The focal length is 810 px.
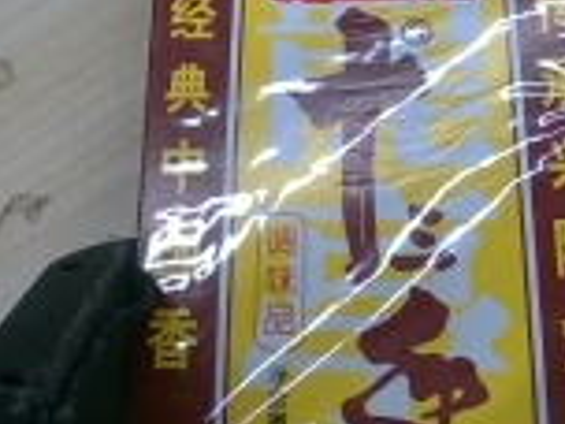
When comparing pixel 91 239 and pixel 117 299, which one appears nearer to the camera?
pixel 117 299

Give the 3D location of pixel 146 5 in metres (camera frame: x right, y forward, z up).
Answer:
(-0.024, 0.148, 0.037)

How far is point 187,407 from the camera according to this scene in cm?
8.3

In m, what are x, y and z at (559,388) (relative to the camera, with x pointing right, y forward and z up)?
(0.028, 0.081, -0.018)

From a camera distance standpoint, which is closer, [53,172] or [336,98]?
[336,98]

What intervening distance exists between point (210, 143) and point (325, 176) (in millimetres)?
14

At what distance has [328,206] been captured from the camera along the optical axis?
89 mm

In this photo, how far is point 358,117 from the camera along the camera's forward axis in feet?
0.301

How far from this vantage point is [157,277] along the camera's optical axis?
88mm

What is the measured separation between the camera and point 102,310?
0.259 ft

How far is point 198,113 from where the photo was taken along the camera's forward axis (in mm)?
94

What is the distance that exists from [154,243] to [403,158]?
0.096ft

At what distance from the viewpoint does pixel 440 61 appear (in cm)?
9.3

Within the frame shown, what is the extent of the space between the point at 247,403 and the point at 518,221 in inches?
1.37

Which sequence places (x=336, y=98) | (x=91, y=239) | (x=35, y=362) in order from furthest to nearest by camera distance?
1. (x=91, y=239)
2. (x=336, y=98)
3. (x=35, y=362)

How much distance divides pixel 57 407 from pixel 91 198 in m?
0.075

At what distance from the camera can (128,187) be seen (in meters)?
0.137
